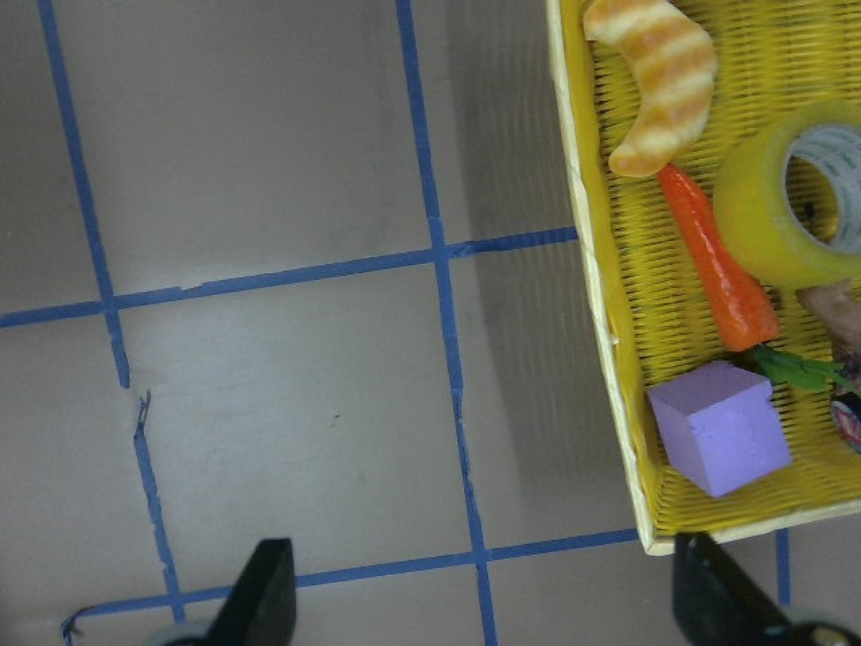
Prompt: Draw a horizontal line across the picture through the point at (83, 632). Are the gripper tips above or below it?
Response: Above.

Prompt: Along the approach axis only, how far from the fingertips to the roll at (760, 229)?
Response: 22.7 centimetres.

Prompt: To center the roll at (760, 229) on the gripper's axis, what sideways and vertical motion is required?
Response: Right by 18.3 centimetres and up by 9.2 centimetres.

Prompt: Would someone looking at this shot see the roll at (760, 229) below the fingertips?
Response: No.

